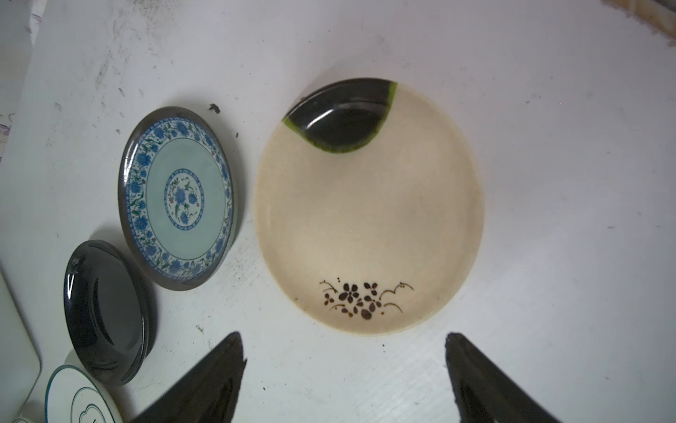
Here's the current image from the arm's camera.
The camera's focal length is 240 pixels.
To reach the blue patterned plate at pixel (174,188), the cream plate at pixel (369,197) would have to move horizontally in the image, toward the left.
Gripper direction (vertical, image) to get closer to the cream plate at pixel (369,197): up.
